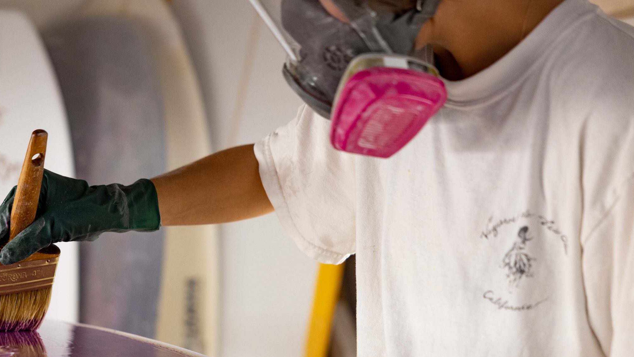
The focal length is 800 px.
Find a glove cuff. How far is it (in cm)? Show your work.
Pixel: (143, 206)
Opposite edges: (139, 180), (146, 231)
Size in the image = √((146 − 139)² + (231 − 180)²) = 51 px
True size ≈ 5.6 cm
Depth = focal length × true size / size in the image = 800 × 5.6 / 51 = 87.8 cm
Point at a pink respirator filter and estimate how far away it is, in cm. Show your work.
Pixel: (384, 110)
Opposite edges: (331, 135), (442, 81)
Size in the image = √((442 − 331)² + (135 − 81)²) = 123 px
True size ≈ 10.1 cm
Depth = focal length × true size / size in the image = 800 × 10.1 / 123 = 65.7 cm
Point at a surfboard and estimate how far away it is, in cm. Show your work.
Pixel: (114, 157)
Opposite edges: (99, 15), (128, 330)
Size in the image = √((128 − 99)² + (330 − 15)²) = 316 px
True size ≈ 76.4 cm
Depth = focal length × true size / size in the image = 800 × 76.4 / 316 = 193.4 cm
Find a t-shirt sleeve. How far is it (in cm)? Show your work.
Pixel: (311, 186)
Opposite edges: (288, 123), (337, 263)
Size in the image = √((337 − 288)² + (263 − 123)²) = 148 px
True size ≈ 16.8 cm
Depth = focal length × true size / size in the image = 800 × 16.8 / 148 = 90.8 cm
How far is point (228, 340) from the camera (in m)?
1.911
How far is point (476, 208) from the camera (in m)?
0.751
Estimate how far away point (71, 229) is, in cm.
80.3
